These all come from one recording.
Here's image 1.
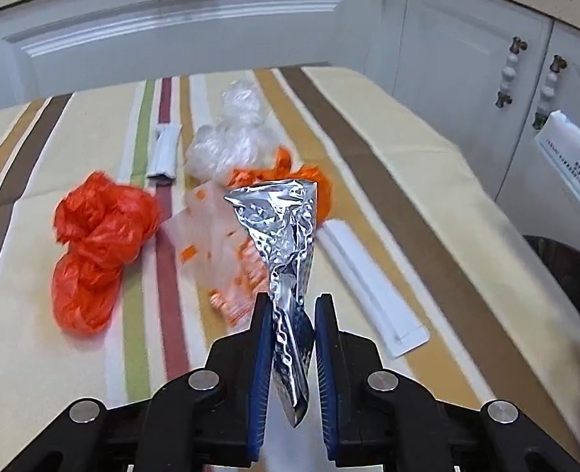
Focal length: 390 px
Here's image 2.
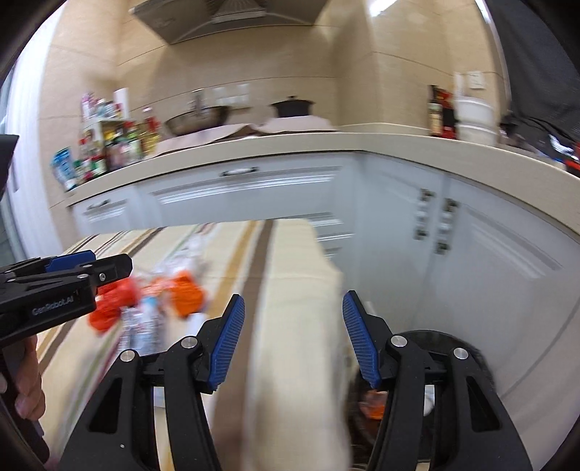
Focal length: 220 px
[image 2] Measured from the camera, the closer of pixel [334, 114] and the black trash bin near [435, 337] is the black trash bin near [435, 337].
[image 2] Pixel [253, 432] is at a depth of 11.2 centimeters.
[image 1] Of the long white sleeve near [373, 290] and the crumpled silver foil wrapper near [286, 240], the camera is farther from the long white sleeve.
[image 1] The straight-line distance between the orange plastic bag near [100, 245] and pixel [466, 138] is 64.3 centimeters.
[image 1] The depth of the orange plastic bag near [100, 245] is 17.4 centimeters.
